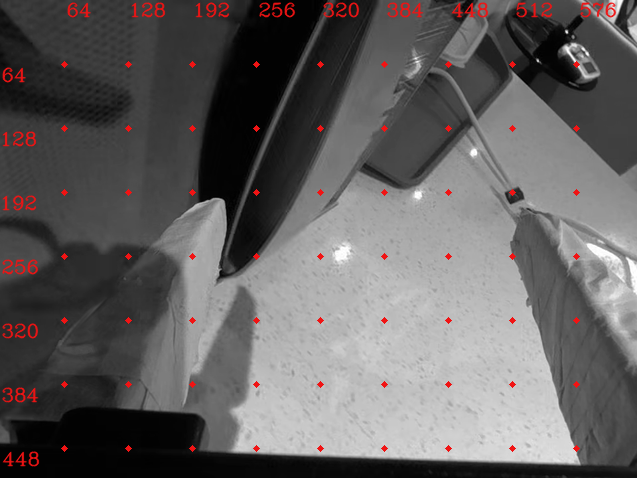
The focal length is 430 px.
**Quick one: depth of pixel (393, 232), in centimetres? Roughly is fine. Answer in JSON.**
{"result_cm": 37}

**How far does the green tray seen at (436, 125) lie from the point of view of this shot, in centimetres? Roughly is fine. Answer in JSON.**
{"result_cm": 47}

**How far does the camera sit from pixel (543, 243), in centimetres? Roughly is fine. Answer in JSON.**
{"result_cm": 11}

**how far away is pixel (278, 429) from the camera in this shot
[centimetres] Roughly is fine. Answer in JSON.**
{"result_cm": 26}

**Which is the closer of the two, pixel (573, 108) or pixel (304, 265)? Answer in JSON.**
{"result": "pixel (304, 265)"}

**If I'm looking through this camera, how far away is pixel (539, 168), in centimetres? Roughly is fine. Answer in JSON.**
{"result_cm": 53}

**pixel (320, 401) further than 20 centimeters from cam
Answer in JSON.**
{"result": true}

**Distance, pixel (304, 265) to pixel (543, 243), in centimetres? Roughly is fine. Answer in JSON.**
{"result_cm": 23}

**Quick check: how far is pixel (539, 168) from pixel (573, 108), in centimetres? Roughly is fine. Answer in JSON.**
{"result_cm": 146}

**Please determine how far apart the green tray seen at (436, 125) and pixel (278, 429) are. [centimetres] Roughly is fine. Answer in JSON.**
{"result_cm": 35}

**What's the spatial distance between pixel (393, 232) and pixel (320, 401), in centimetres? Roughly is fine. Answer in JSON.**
{"result_cm": 16}

